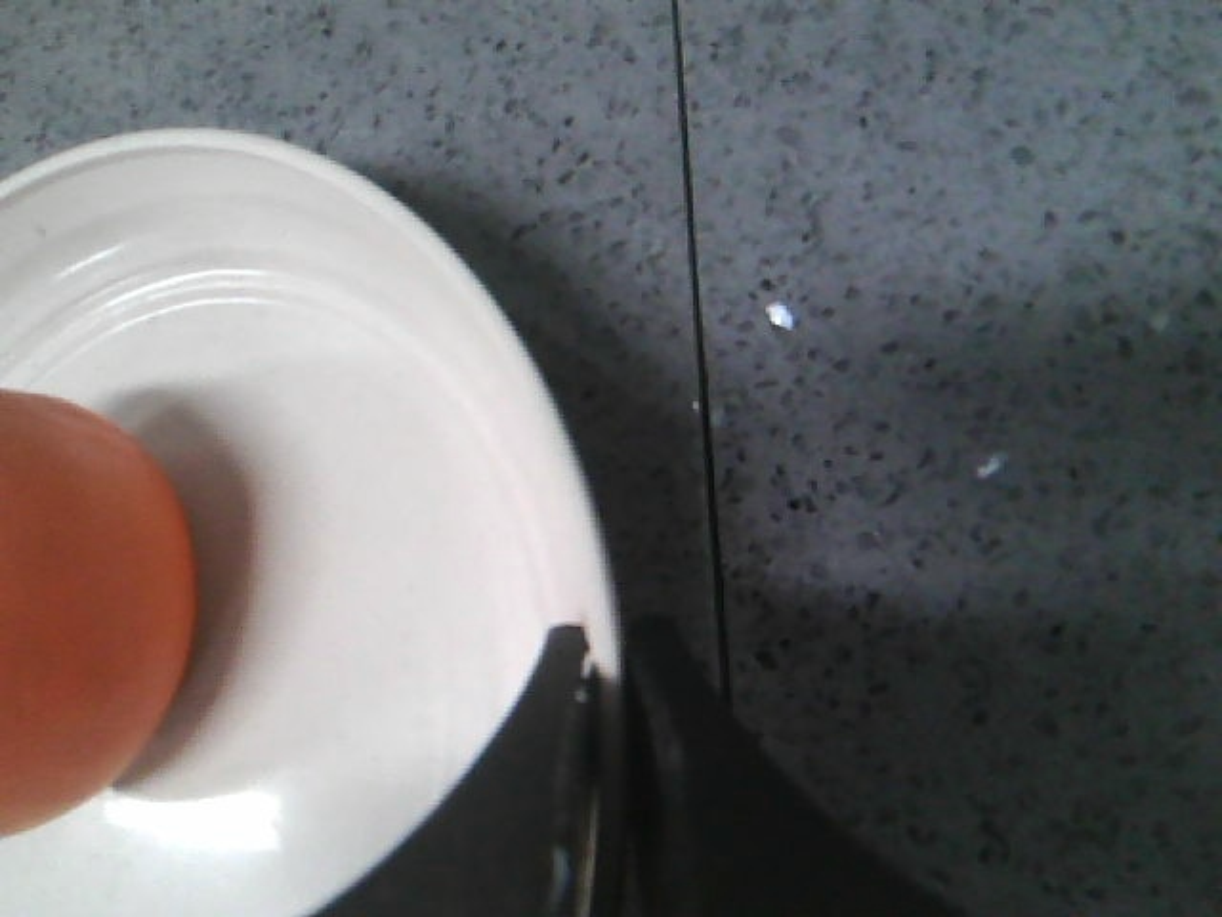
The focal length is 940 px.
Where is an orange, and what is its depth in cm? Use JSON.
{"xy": [96, 543], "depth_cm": 13.8}
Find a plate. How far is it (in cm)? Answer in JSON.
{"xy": [350, 421], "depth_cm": 15.8}
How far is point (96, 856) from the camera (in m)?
0.155
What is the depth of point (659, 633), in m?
0.109
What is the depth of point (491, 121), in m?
0.177
